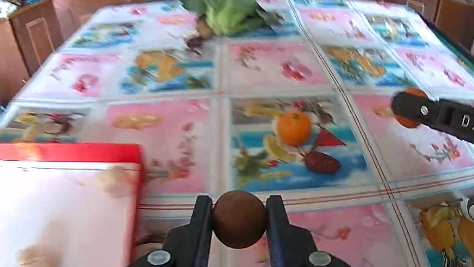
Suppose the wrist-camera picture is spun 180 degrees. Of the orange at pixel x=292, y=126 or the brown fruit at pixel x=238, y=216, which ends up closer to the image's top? the brown fruit
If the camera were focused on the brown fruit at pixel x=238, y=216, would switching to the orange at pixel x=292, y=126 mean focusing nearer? no
